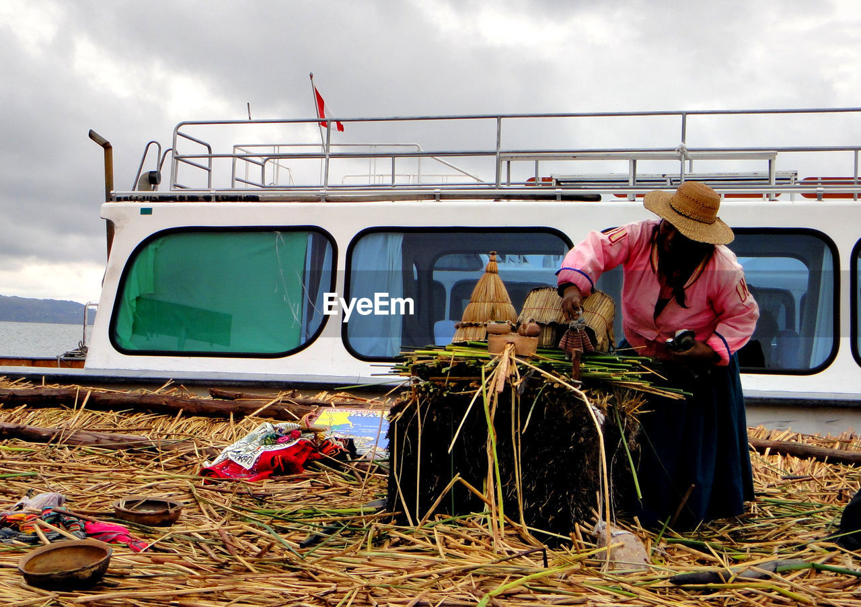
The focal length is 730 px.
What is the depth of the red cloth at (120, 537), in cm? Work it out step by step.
Edge pixels: (84, 525), (147, 545)
True size ~ 25.8 cm
Size in the image = sqrt((147 - 84)**2 + (545 - 525)**2) = 66 px
Distance from the camera = focal length * true size / size in the image = 730 * 25.8 / 66 = 285.4 cm
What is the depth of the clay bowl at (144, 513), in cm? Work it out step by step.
Edge pixels: (112, 505), (182, 510)
True size ~ 30.2 cm
Size in the image = sqrt((182 - 112)**2 + (510 - 505)**2) = 70 px
Distance from the camera = focal length * true size / size in the image = 730 * 30.2 / 70 = 314.9 cm
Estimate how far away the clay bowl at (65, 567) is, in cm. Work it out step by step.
Edge pixels: (18, 565), (109, 561)
True size ~ 29.3 cm
Size in the image = sqrt((109 - 18)**2 + (565 - 561)**2) = 91 px
Distance from the camera = focal length * true size / size in the image = 730 * 29.3 / 91 = 235.0 cm
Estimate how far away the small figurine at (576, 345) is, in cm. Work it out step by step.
Edge pixels: (580, 316), (576, 381)
True size ~ 26.6 cm
Size in the image = sqrt((580 - 576)**2 + (381 - 316)**2) = 65 px
Distance from the camera = focal length * true size / size in the image = 730 * 26.6 / 65 = 298.7 cm
